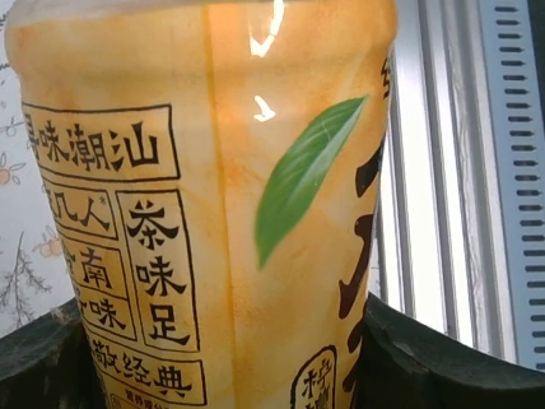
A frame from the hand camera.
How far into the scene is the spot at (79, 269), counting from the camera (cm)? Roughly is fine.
7

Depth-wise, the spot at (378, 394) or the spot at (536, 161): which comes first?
spot at (378, 394)

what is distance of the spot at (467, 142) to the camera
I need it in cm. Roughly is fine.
38

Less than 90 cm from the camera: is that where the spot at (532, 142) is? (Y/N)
Y

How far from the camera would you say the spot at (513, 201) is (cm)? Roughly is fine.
38

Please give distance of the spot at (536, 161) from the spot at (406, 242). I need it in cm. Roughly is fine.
12

